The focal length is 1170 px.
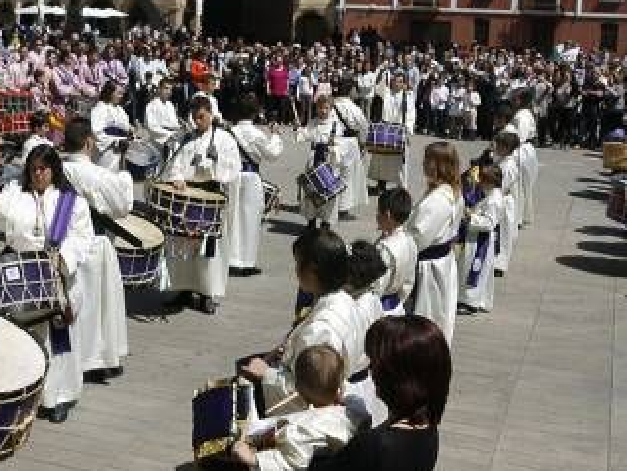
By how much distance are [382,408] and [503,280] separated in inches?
300

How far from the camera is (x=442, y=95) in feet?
94.4

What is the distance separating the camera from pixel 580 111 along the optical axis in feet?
91.6

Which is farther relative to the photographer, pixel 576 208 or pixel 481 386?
pixel 576 208

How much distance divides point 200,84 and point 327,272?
16.1 m

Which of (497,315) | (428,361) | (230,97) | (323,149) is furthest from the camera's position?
(230,97)

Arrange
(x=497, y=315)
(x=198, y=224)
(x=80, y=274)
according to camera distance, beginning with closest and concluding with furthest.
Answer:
(x=80, y=274) < (x=198, y=224) < (x=497, y=315)

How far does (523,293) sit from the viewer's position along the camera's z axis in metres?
12.2

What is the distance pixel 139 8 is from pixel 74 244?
49.9m

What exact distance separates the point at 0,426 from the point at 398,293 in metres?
2.65

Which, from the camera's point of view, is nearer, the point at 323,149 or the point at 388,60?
the point at 323,149

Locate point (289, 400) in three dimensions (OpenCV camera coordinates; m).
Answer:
(-0.10, 0.66, 4.75)

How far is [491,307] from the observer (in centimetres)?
1147

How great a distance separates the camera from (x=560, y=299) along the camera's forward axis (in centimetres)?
1204

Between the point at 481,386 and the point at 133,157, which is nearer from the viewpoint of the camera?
the point at 481,386

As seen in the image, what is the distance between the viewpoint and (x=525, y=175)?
1545cm

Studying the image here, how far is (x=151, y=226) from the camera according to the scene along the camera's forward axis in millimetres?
8590

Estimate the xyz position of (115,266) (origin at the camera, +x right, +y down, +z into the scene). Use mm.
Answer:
(-1356, 212, 7964)

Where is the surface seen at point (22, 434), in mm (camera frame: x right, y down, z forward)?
(-1247, 854, 4970)

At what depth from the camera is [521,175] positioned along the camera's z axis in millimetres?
15105

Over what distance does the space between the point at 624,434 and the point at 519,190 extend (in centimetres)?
736

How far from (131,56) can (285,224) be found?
1136 centimetres

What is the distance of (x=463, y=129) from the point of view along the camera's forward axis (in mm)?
28714
